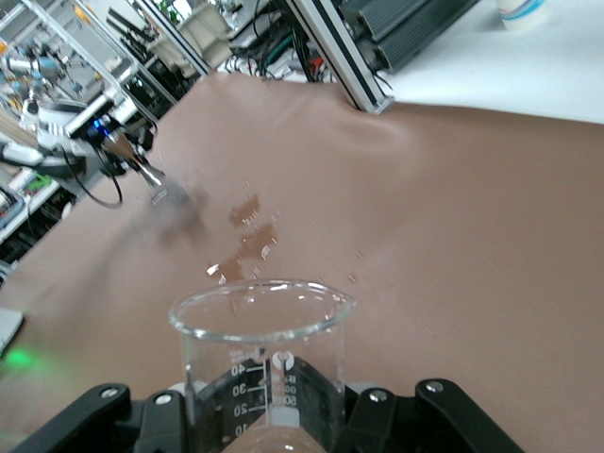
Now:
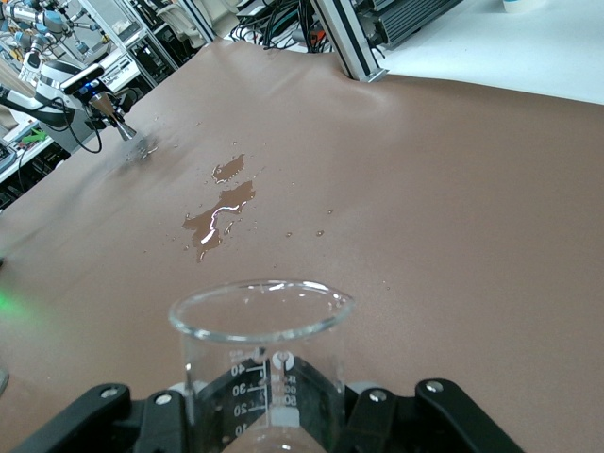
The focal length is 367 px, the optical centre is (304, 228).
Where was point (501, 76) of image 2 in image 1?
[514, 99]
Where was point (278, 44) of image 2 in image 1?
[275, 74]
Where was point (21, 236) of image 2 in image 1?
[40, 289]
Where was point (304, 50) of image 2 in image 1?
[303, 79]
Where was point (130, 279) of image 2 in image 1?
[161, 335]
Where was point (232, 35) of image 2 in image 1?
[227, 67]
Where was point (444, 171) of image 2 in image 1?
[472, 206]
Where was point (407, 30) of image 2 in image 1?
[406, 53]
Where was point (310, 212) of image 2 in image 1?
[339, 256]
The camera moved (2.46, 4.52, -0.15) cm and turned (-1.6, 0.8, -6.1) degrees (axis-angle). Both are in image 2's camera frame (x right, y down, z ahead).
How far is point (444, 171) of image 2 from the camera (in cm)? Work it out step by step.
Match in image 1: (472, 206)
Lens distortion: small
Without the rotation = (472, 206) rotated by (1.6, -0.8, 6.1) degrees = (468, 214)
Parallax in y = 214 - 171 = 43 px
Pixels from centre = 214 - 228 = -14 px
Depth = (focal length * move down - pixels from centre * move ahead) / parallax = (367 * 4.52 - (-14) * (-0.15)) / 43 = (1658.84 - 2.1) / 43 = 1656.74 / 43 = 38.5 cm
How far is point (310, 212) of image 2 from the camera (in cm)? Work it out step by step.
Match in image 1: (339, 256)
Lens distortion: small
Without the rotation = (339, 256) rotated by (1.6, -0.8, 6.1) degrees = (331, 249)
Parallax in y = 249 - 212 = 37 px
Pixels from centre = 249 - 228 = 21 px
Depth = (focal length * move down - pixels from centre * move ahead) / parallax = (367 * 4.52 - 21 * (-0.15)) / 37 = (1658.84 - (-3.15)) / 37 = 1661.99 / 37 = 44.9 cm
